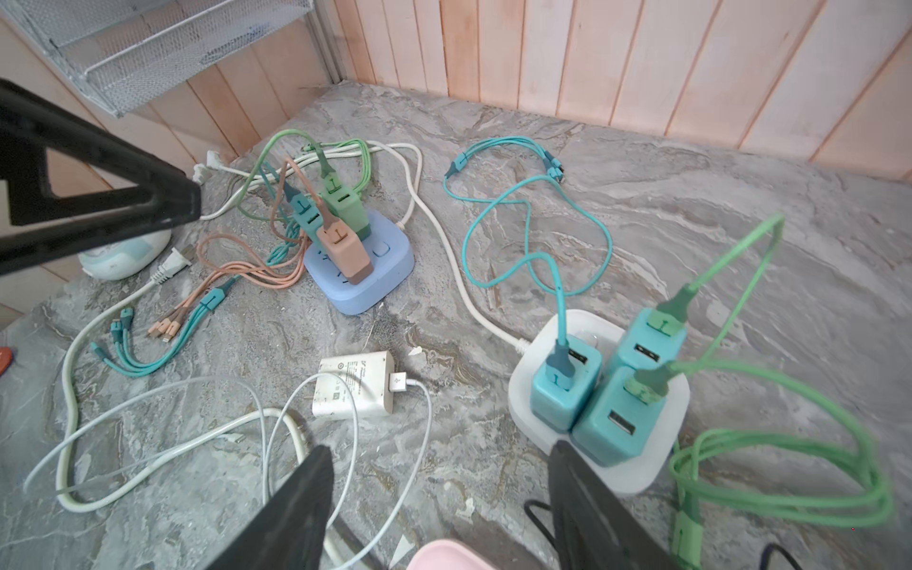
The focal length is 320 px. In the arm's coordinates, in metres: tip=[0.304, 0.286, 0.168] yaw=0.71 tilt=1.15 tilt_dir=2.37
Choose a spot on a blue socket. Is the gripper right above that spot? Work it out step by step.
Blue socket: at (356, 300)
Going straight down, the gripper lands at: (474, 510)
Gap right in the picture ≈ -0.097 m
Gap up in the picture ≈ 0.154 m
Picture right, in the arm's axes = (cos(yaw), sin(yaw)) = (cos(0.71), sin(0.71)) = (0.758, 0.652)
Picture up, in the arm's axes = (-sin(yaw), cos(yaw)) = (-0.652, 0.758)
Move = gap right * picture right + gap up * picture up = -0.097 * (0.758, 0.652) + 0.154 * (-0.652, 0.758) = (-0.174, 0.053) m
Target = tip + move = (0.304, 0.286) + (-0.174, 0.053) = (0.130, 0.339) m
Length of the move = sqrt((-0.174)^2 + 0.053^2) = 0.182 m
Lined up (within 0.02 m)? 0.182 >= 0.02, so no
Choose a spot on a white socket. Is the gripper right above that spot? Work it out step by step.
White socket: at (637, 476)
Going straight down, the gripper lands at: (474, 510)
Gap right in the picture ≈ 0.098 m
Gap up in the picture ≈ 0.011 m
Picture right, in the arm's axes = (cos(yaw), sin(yaw)) = (cos(0.71), sin(0.71)) = (0.758, 0.652)
Picture up, in the arm's axes = (-sin(yaw), cos(yaw)) = (-0.652, 0.758)
Move = gap right * picture right + gap up * picture up = 0.098 * (0.758, 0.652) + 0.011 * (-0.652, 0.758) = (0.067, 0.072) m
Target = tip + move = (0.304, 0.286) + (0.067, 0.072) = (0.371, 0.358) m
Length of the move = sqrt(0.067^2 + 0.072^2) = 0.098 m
Lined up (within 0.02 m)? 0.098 >= 0.02, so no
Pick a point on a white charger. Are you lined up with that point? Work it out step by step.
White charger: at (356, 388)
Going straight down, the gripper lands at: (474, 510)
Gap right in the picture ≈ -0.084 m
Gap up in the picture ≈ 0.075 m
Picture right, in the arm's axes = (cos(yaw), sin(yaw)) = (cos(0.71), sin(0.71)) = (0.758, 0.652)
Picture up, in the arm's axes = (-sin(yaw), cos(yaw)) = (-0.652, 0.758)
Move = gap right * picture right + gap up * picture up = -0.084 * (0.758, 0.652) + 0.075 * (-0.652, 0.758) = (-0.113, 0.002) m
Target = tip + move = (0.304, 0.286) + (-0.113, 0.002) = (0.191, 0.288) m
Length of the move = sqrt((-0.113)^2 + 0.002^2) = 0.113 m
Lined up (within 0.02 m)? 0.113 >= 0.02, so no
